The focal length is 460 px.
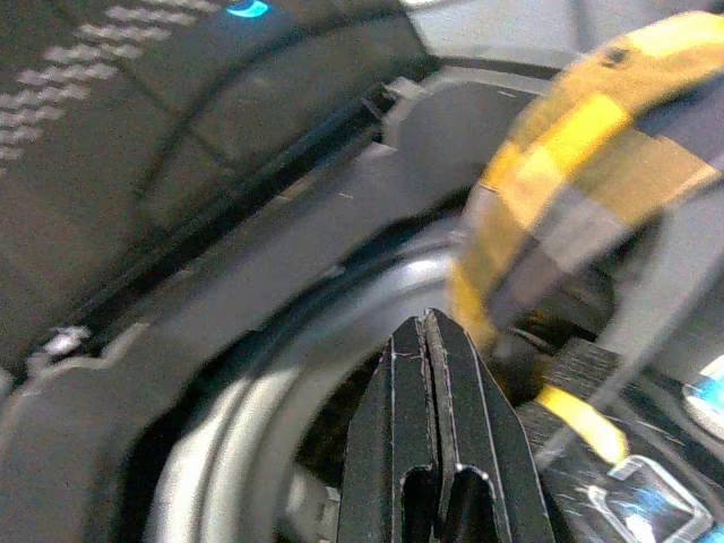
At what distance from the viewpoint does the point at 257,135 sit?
36.7 centimetres

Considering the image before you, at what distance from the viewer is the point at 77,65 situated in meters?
0.304

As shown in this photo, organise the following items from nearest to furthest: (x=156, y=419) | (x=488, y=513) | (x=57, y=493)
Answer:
(x=488, y=513), (x=57, y=493), (x=156, y=419)

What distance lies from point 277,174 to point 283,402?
23.5 centimetres

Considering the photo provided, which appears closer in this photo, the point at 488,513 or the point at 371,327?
the point at 488,513

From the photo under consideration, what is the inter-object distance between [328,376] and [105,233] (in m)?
0.257

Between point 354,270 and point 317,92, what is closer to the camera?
point 317,92

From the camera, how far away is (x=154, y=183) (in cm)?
35.3

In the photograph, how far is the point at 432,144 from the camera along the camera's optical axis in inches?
14.59

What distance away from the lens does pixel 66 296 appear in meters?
0.367

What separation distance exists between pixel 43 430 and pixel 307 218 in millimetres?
250

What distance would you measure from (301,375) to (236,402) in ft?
0.227

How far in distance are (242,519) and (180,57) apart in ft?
1.256

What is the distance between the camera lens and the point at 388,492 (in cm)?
6.7

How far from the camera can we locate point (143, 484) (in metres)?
0.386

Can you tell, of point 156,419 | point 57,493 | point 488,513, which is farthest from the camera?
point 156,419

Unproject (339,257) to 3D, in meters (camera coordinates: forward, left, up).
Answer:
(0.396, 0.019, 0.011)

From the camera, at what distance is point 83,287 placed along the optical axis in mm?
369

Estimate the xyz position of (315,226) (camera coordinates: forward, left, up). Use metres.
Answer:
(0.374, 0.038, 0.035)

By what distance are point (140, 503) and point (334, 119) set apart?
353 millimetres

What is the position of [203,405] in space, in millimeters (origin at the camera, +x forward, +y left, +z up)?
(452, 156, -134)

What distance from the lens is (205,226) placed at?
0.371 metres

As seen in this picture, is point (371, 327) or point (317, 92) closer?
point (317, 92)
